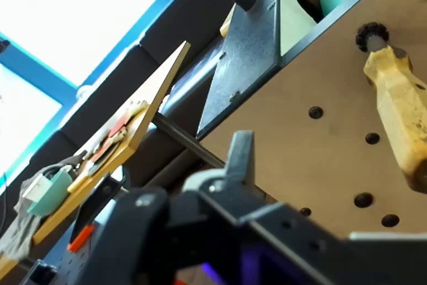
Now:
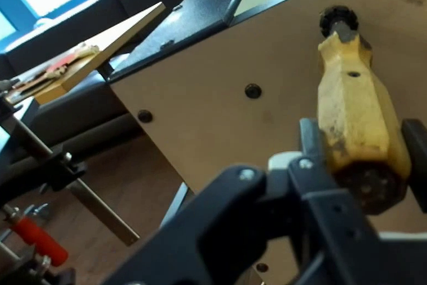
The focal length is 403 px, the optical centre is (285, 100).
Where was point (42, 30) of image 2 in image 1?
[85, 98]
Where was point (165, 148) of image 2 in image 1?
[256, 179]
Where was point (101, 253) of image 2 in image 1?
[202, 284]
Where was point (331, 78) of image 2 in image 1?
[384, 95]
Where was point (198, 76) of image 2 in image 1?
[268, 114]
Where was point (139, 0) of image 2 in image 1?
[162, 45]
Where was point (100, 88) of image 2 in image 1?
[154, 133]
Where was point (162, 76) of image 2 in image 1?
[239, 122]
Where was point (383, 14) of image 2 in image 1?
[407, 18]
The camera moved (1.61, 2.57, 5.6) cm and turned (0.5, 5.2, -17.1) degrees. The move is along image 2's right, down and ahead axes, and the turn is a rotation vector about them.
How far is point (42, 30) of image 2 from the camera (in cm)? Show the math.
In image 1: (85, 98)
Lens distortion: small
With the camera's turn undone = (85, 98) rotated by (-0.5, -5.2, 17.1) degrees = (47, 34)
Disparity in x = 47 - 42 = 5 px, too small to triangulate
Depth by eye ≈ 357.0 cm
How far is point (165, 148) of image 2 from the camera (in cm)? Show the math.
In image 1: (256, 179)
Lens distortion: small
With the camera's turn undone = (256, 179) rotated by (-0.5, -5.2, 17.1) degrees = (196, 166)
Disparity in x = 196 - 165 = 31 px
Pixels from centre = 196 - 285 = -89 px
Depth = (focal length × move right - pixels from centre × move ahead) / disparity = (403 × 1.61 - (-89) × 5.6) / 31 = (648.83 - (-498.4)) / 31 = 1147.23 / 31 = 37.0 cm
